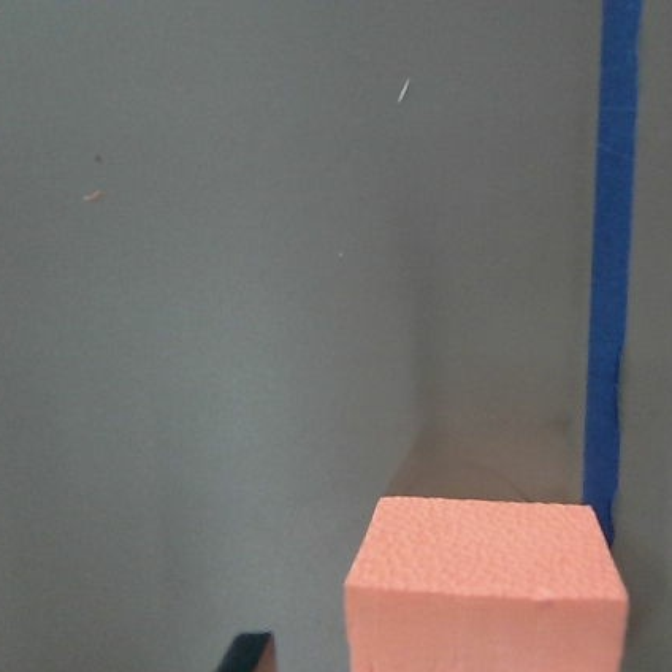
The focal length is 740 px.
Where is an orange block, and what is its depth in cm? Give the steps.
Pixel: (487, 606)
Endpoints: (347, 629), (625, 629)
Apparent size = 625 - 347 = 278 px
Physical size ≈ 5.6 cm
Depth = focal length × physical size / apparent size = 740 × 5.6 / 278 = 14.9 cm
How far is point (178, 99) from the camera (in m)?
0.191
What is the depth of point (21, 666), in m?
0.220
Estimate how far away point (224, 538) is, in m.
0.210
